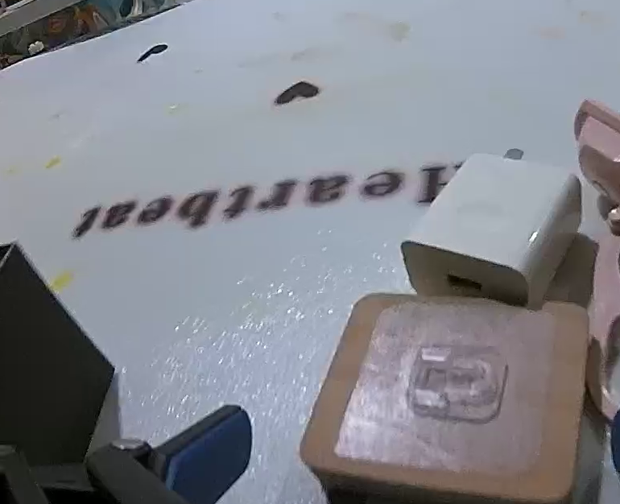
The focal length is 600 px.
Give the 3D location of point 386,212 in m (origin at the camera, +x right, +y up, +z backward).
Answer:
(0.031, 0.016, -0.244)

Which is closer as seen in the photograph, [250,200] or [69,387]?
[69,387]

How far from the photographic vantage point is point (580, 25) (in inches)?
12.69

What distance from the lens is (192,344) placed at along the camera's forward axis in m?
0.225

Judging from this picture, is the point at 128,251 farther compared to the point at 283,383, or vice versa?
the point at 128,251

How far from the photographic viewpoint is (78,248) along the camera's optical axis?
0.304m

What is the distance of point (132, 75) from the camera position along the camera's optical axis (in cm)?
48.1

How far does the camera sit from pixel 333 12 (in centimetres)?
44.1

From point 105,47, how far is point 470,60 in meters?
0.417

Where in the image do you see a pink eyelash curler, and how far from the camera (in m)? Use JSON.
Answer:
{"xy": [608, 284], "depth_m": 0.170}

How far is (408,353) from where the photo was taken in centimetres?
17.0

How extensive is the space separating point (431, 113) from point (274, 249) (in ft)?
0.363

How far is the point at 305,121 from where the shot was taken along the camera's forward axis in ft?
1.061

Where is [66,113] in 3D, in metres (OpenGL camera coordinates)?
(-0.211, 0.115, -0.473)

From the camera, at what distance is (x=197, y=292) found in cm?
24.6

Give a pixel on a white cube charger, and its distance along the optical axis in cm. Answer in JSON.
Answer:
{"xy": [495, 229], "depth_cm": 17.9}

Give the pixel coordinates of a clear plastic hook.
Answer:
(447, 390)

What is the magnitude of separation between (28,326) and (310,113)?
19.9 cm

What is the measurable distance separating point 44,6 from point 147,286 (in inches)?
43.34

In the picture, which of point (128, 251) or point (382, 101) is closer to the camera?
point (128, 251)
